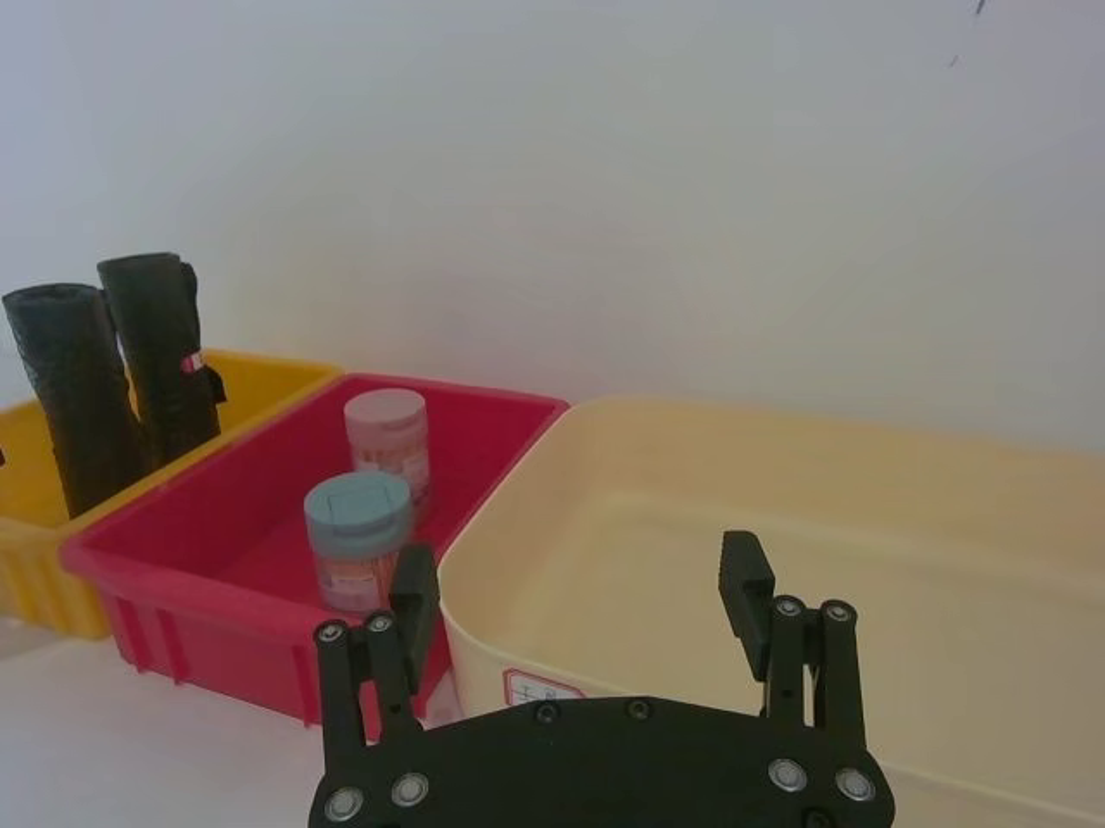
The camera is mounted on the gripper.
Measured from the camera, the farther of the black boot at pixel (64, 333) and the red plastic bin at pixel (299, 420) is the red plastic bin.
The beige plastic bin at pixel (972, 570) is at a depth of 39.6 centimeters.
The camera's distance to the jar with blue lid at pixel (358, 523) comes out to 29.9 centimeters.
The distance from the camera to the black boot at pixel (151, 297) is 41.8 centimeters.
